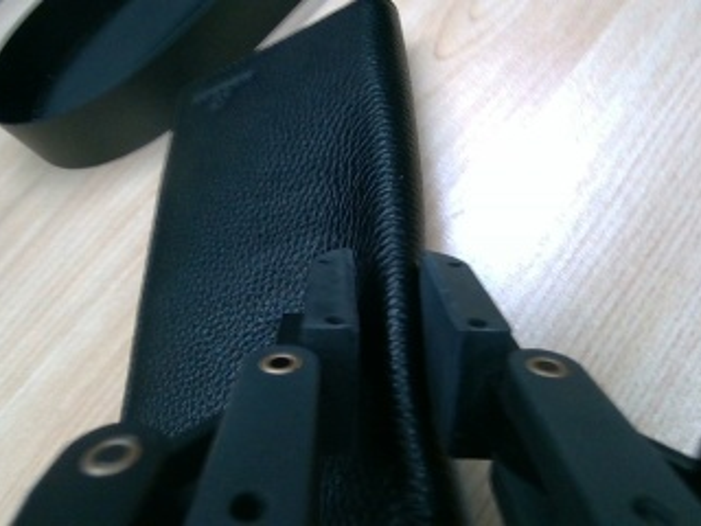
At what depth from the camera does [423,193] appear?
0.487 ft

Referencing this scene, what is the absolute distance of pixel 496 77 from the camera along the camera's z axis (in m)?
0.160

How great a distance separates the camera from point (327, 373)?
7.6 cm

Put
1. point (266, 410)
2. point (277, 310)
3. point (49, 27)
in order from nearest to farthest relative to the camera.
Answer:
1. point (266, 410)
2. point (277, 310)
3. point (49, 27)

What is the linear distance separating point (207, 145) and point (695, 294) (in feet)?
0.510

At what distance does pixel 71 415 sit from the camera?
0.515 feet

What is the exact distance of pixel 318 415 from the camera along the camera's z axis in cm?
6.2

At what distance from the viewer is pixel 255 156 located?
0.531ft

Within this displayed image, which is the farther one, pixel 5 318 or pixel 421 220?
pixel 5 318

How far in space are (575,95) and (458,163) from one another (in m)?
0.040

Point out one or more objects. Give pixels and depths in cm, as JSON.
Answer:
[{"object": "wallet", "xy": [292, 220], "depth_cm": 13.3}]

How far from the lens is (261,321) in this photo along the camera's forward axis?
0.117 m

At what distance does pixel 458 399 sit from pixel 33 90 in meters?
0.305

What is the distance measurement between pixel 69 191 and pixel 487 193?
0.195 m

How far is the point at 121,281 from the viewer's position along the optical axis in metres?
0.180

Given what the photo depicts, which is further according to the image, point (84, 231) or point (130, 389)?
point (84, 231)

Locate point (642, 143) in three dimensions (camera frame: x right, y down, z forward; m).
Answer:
(0.079, -0.032, 0.130)

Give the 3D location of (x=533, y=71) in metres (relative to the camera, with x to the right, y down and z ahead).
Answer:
(0.060, -0.063, 0.156)
